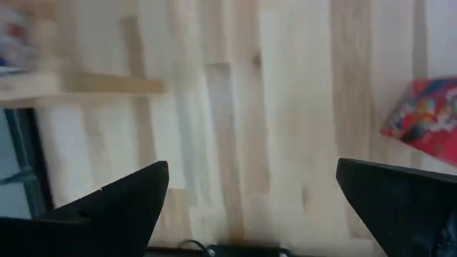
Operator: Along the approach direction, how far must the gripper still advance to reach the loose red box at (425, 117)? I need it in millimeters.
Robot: 115 mm
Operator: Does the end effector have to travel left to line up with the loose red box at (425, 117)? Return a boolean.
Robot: false
